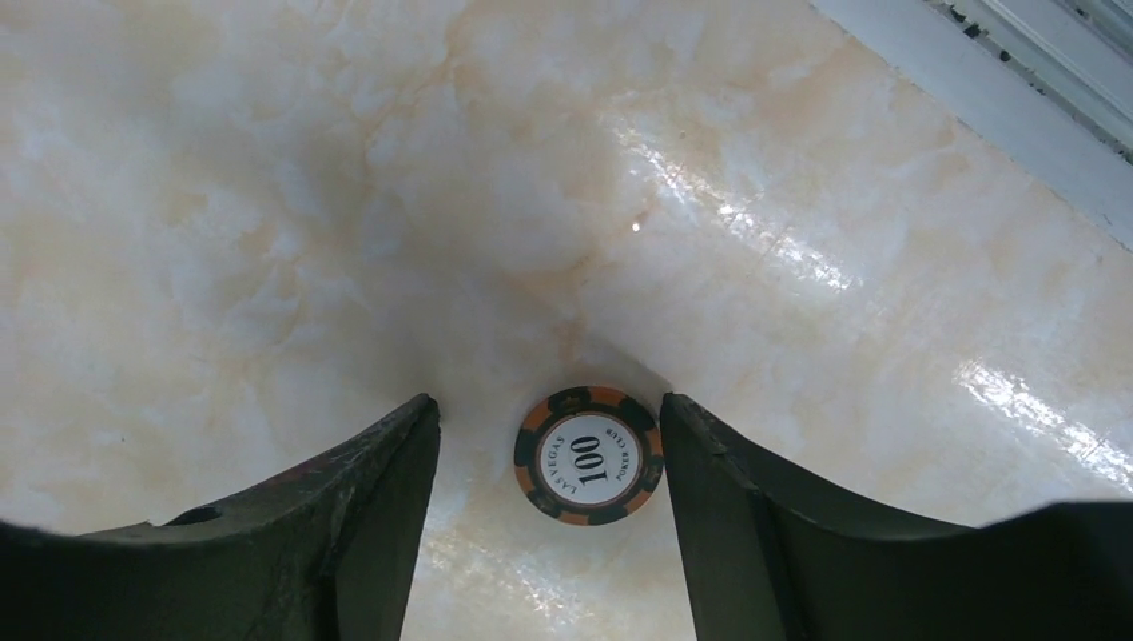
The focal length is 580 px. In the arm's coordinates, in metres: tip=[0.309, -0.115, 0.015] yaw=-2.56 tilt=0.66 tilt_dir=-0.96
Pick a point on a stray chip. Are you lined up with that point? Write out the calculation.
Stray chip: pixel (589, 456)
Going straight down, the gripper lands at: (551, 401)
Gap right in the image ≈ 0.010 m
Gap up in the image ≈ -0.014 m
Image right, in the arm's axes = (cos(yaw), sin(yaw)) = (cos(-2.56), sin(-2.56)) = (-0.836, -0.549)
Image up, in the arm's axes = (-sin(yaw), cos(yaw)) = (0.549, -0.836)
Move = gap right × image right + gap up × image up = 0.010 × (-0.836, -0.549) + (-0.014) × (0.549, -0.836) = (-0.016, 0.006) m
New position = tip + move = (0.309, -0.115) + (-0.016, 0.006) = (0.293, -0.109) m
Length of the move = √((-0.016)² + 0.006²) = 0.017 m
Lined up (within 0.02 m)? 0.017 < 0.02, so yes
